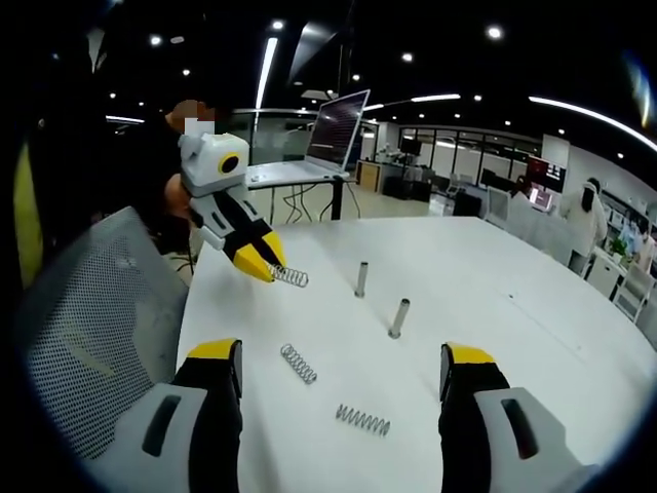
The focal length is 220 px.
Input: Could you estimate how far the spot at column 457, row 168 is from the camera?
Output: 510.3 cm
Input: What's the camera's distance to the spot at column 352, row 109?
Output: 49.7 cm
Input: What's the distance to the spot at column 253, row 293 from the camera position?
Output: 31.8 cm
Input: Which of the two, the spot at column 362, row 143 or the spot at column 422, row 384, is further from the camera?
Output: the spot at column 362, row 143
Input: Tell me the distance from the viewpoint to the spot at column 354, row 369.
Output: 21.5 cm
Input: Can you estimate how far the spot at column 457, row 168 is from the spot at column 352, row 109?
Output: 598.2 cm
